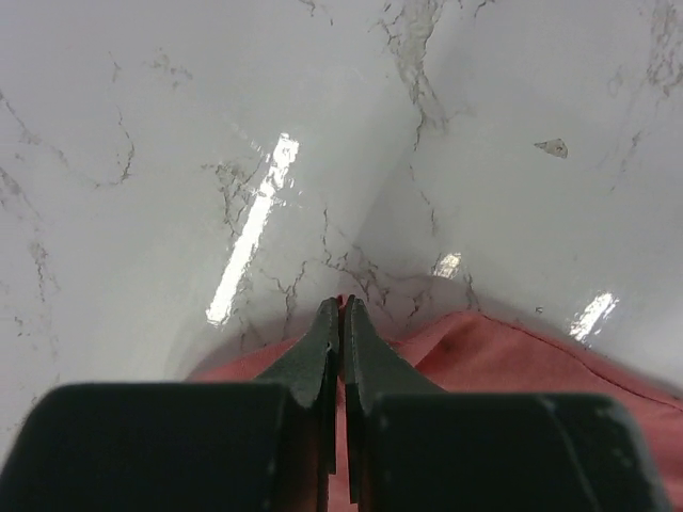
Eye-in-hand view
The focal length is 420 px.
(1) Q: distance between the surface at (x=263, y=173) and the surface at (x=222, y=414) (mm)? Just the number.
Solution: 125
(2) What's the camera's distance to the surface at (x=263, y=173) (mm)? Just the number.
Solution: 149
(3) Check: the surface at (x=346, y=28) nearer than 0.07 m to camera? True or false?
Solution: false
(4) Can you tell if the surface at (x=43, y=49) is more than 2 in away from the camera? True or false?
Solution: true
